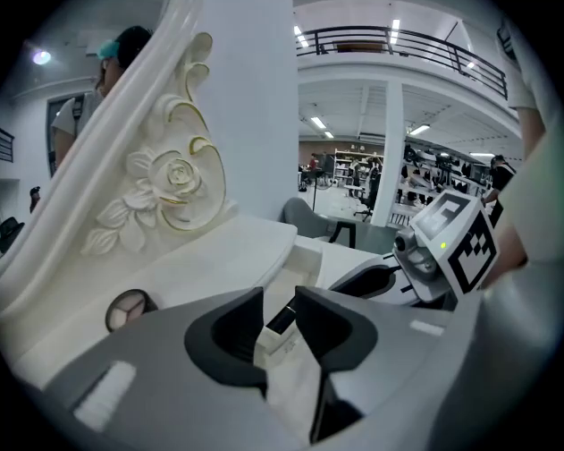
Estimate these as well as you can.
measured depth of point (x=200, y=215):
0.191 m
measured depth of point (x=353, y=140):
3.476 m
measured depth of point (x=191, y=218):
0.179 m
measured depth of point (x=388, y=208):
2.073 m
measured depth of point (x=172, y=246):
0.158 m
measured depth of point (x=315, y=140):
3.700 m
